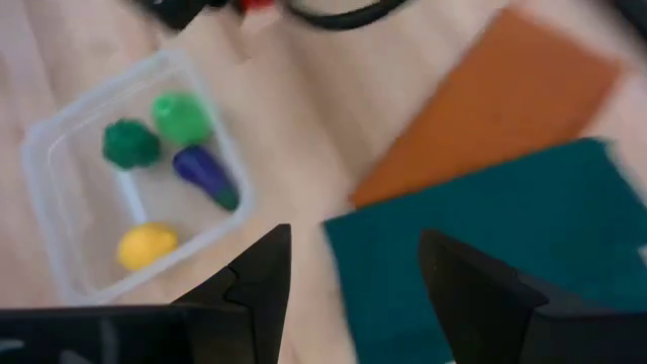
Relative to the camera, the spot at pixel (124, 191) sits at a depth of 0.332 m.
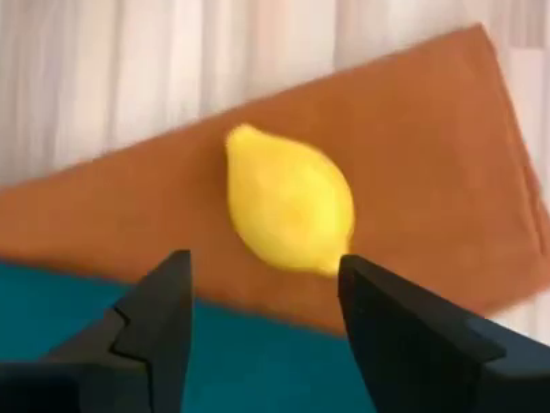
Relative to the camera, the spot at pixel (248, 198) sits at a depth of 0.161 m.
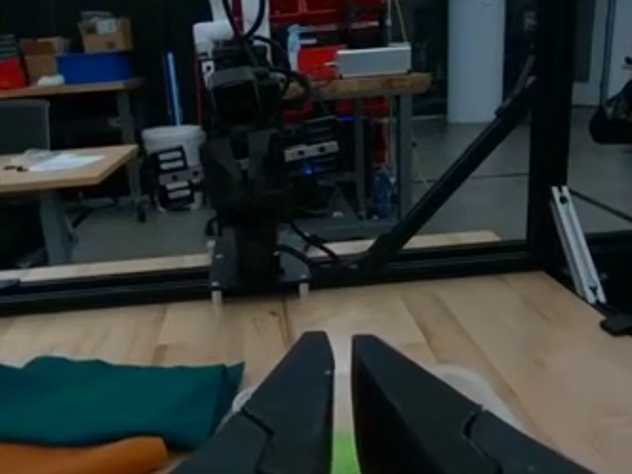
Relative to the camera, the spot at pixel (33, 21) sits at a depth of 4.267 m.
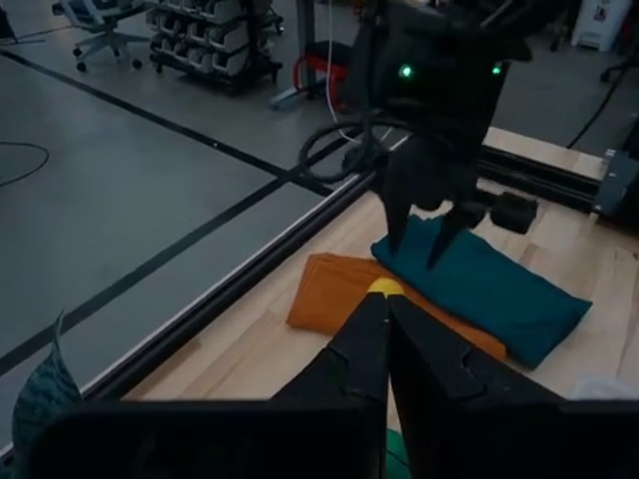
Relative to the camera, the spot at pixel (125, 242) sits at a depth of 1.948 m.
